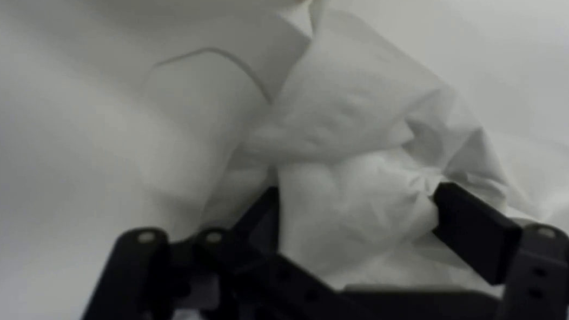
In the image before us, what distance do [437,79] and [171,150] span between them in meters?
0.10

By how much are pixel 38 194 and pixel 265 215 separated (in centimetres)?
8.7

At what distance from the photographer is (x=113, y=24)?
0.446 ft

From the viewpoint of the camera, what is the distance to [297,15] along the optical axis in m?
0.14

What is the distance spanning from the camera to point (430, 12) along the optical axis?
0.481ft

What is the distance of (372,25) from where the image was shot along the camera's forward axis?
14.6 cm

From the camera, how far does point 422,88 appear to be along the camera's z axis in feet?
0.47

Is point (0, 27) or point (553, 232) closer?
point (553, 232)

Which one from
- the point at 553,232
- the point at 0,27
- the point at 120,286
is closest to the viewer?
the point at 120,286

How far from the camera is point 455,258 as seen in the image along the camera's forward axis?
0.507 feet

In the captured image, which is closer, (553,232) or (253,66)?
(553,232)

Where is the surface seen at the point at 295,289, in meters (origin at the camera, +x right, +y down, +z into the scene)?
(0.002, 0.027, 0.084)

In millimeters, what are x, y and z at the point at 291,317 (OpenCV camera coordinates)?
(1, 32, 81)

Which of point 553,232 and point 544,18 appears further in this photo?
point 544,18

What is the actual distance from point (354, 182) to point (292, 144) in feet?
0.09

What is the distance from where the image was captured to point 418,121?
0.15m

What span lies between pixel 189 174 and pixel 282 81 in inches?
1.95

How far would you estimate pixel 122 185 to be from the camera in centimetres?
14.9

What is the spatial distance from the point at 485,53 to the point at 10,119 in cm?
17.7

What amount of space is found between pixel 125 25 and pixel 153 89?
2.3 centimetres

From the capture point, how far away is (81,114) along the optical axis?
142mm

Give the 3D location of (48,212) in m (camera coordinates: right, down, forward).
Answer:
(-0.089, 0.020, 0.149)

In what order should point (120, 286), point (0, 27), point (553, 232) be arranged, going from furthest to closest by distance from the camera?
1. point (0, 27)
2. point (553, 232)
3. point (120, 286)
